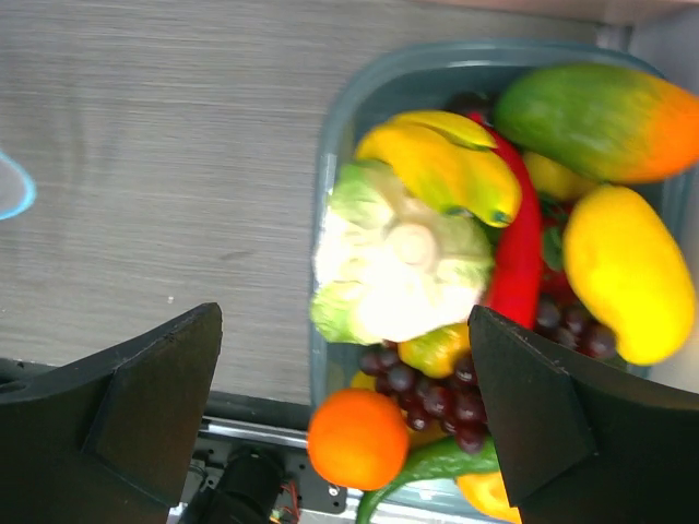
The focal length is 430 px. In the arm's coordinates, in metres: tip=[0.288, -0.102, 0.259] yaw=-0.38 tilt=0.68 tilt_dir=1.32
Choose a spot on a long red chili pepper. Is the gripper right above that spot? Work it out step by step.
Long red chili pepper: pixel (513, 294)
Where the gripper would land: (367, 250)
Offset right in the picture: about 0.092 m
Offset up in the picture: about -0.026 m
Picture right, in the arm's axes = (cos(yaw), sin(yaw)) = (cos(-0.38), sin(-0.38)) = (0.929, -0.371)
Picture up, in the arm's axes = (-sin(yaw), cos(yaw)) = (0.371, 0.929)
Move = offset right * picture right + offset up * picture up = 0.092 * (0.929, -0.371) + (-0.026) * (0.371, 0.929) = (0.076, -0.058) m
Goal = tip + move = (0.288, -0.102) + (0.076, -0.058) = (0.364, -0.160) m
Distance to move = sqrt(0.076^2 + (-0.058)^2) = 0.096 m
Lined up (within 0.02 m)? 0.096 >= 0.02, so no
